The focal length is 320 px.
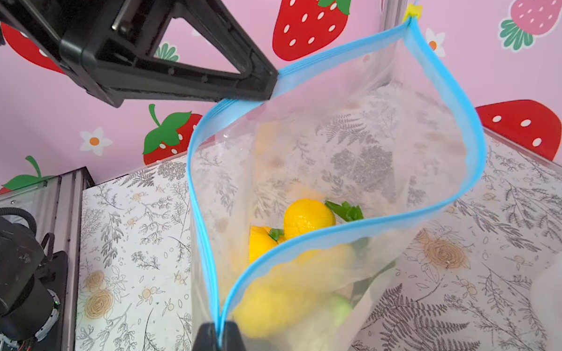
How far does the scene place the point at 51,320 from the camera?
35.8cm

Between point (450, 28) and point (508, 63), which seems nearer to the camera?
point (508, 63)

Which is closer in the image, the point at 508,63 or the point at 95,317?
the point at 95,317

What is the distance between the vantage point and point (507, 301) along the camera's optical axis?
0.407 m

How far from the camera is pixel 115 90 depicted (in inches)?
5.26

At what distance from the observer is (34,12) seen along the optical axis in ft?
0.300

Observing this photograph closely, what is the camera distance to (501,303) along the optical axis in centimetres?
40.5

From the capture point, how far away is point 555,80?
0.555 meters

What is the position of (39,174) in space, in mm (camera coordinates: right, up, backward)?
(-496, 1, -563)

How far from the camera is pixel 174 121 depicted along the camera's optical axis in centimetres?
64.4

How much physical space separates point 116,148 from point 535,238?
68.4 centimetres

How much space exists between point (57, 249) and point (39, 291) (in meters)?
0.125

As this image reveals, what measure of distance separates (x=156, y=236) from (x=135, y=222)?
55 mm

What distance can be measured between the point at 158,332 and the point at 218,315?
0.339 metres

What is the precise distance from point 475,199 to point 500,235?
62mm

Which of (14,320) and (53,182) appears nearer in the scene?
(14,320)

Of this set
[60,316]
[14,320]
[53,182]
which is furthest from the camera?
[53,182]

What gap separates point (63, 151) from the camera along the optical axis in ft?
1.847

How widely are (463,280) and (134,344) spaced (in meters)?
0.396

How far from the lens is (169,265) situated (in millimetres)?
437

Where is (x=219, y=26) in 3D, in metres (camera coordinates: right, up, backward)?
(-0.029, 0.064, -0.139)

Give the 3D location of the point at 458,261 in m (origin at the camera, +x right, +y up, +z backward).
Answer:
(0.209, -0.098, -0.443)

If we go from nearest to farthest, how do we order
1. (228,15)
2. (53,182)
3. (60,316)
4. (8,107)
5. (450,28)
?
(228,15) → (60,316) → (8,107) → (53,182) → (450,28)
